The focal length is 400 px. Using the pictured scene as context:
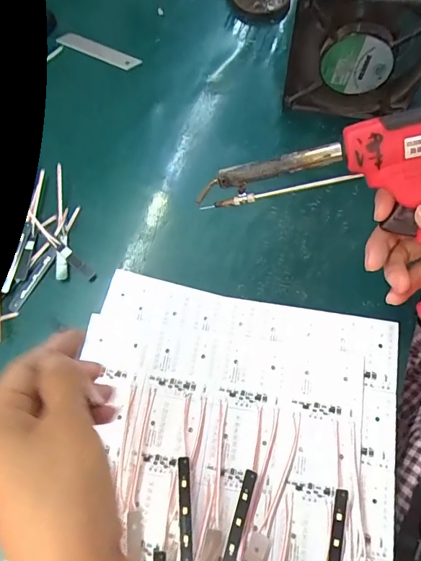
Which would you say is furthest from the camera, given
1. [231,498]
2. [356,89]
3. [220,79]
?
[220,79]

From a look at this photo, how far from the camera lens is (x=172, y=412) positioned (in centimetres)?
31.7

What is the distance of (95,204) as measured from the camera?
38.7cm

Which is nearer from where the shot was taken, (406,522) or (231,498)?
(231,498)

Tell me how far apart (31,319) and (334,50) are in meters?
0.35

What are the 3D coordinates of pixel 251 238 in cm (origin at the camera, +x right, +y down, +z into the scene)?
(3.8, -3.9, 37.5)

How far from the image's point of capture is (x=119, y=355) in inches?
13.10

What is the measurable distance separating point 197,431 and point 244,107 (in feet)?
1.05

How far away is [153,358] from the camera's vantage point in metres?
0.33

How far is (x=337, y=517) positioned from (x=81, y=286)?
271 mm

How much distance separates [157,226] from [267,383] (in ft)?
0.58

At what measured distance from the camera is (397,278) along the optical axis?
269mm

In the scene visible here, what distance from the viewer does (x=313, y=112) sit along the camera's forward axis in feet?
1.36

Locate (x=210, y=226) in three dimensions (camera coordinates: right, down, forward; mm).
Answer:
(0, -51, 385)

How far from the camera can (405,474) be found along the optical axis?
0.35m

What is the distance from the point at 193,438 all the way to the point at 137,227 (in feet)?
0.64

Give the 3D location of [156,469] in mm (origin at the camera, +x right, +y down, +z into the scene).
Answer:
(-41, 141, 302)

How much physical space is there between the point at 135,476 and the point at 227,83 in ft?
1.27

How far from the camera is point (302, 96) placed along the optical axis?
0.40 meters

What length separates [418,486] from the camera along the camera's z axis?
34.3 cm

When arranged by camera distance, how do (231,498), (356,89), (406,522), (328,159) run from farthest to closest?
(356,89) > (406,522) > (231,498) > (328,159)

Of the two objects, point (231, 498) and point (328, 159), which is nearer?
point (328, 159)

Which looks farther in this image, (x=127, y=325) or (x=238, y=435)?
(x=127, y=325)
